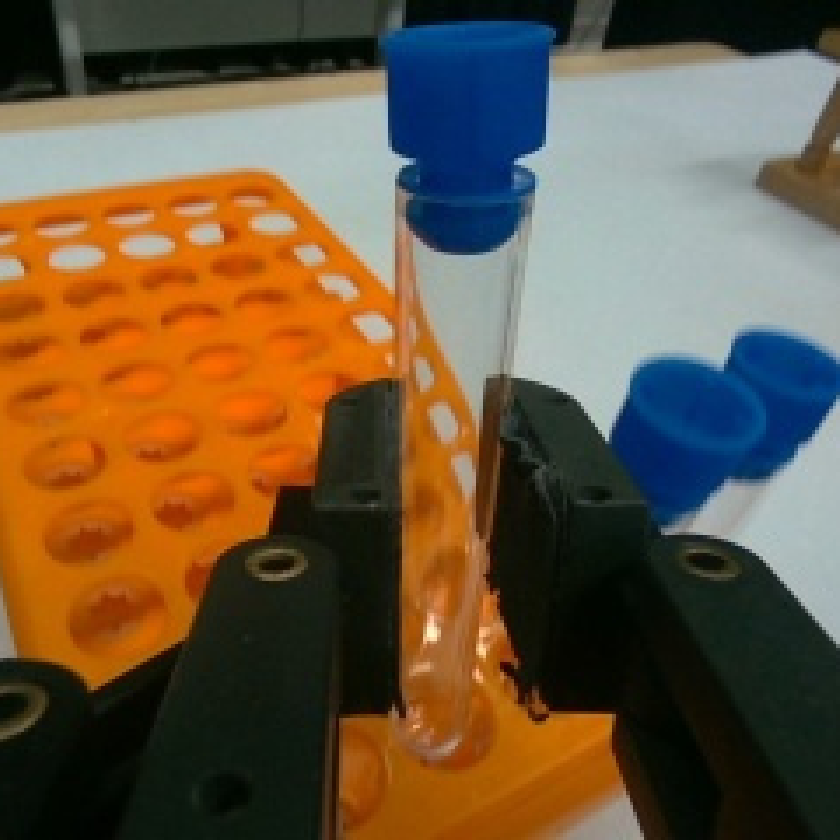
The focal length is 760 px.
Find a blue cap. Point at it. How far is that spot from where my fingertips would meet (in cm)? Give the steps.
Where the fingertips would meet: at (439, 471), depth ~ 11.4 cm
Blue cap: at (691, 421), depth ~ 9.4 cm
Ahead = object depth - fingertip depth = 9.4 - 11.4 = -2.0 cm
Right of the fingertips ~ 3.0 cm
Down from the fingertips ~ -0.7 cm
Straight-line distance = sqrt(ahead**2 + right**2 + down**2) = sqrt((-2.0)**2 + 3.0**2 + (-0.7)**2) = 3.7 cm
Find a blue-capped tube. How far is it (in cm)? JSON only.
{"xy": [470, 68], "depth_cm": 5.9}
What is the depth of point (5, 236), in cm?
25.6
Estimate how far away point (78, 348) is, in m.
0.20
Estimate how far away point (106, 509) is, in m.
0.17
